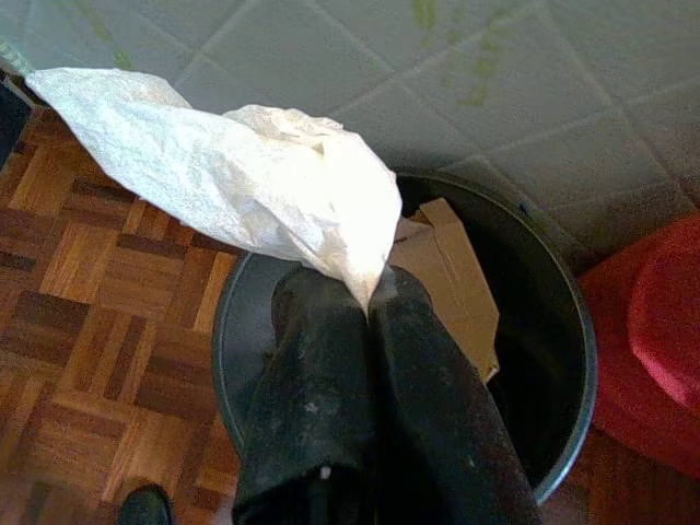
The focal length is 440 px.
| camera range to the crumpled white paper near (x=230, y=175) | 84 mm |
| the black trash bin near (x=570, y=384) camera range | 331 mm |
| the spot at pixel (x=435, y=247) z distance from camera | 428 mm |
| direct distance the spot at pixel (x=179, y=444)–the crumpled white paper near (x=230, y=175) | 637 mm |
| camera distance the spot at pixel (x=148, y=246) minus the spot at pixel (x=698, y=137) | 426 mm |
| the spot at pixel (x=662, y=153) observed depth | 316 mm |
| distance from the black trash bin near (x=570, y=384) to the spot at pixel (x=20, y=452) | 732 mm |
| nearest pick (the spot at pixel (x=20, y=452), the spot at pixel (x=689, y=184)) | the spot at pixel (x=689, y=184) |
